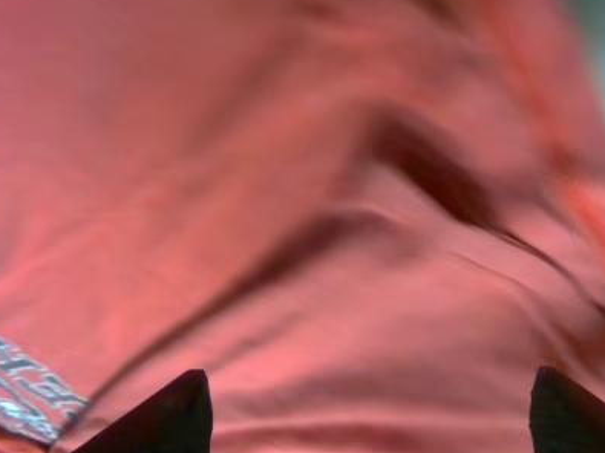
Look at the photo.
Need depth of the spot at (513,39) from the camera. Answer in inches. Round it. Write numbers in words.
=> four inches
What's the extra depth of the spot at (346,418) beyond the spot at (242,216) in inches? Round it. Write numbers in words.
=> two inches
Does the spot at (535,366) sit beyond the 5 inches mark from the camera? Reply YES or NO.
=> YES
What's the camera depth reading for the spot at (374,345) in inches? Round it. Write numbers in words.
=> eight inches
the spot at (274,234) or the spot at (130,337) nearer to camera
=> the spot at (274,234)
